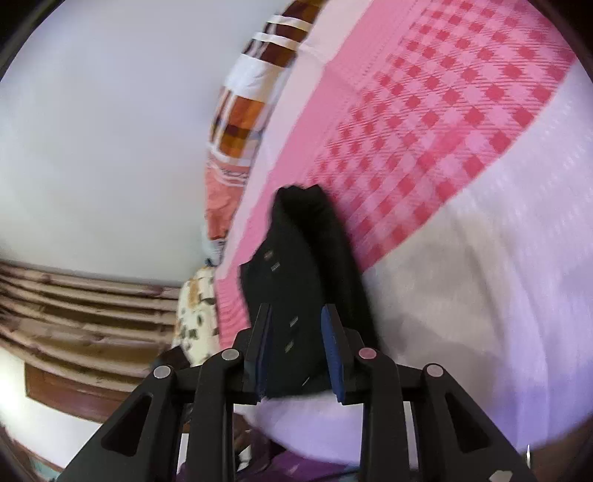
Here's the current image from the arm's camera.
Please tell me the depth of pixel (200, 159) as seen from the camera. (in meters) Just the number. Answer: 0.673
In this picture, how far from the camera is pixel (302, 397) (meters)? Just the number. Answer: 0.226
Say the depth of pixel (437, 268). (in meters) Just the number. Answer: 0.118
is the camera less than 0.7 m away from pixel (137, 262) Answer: no
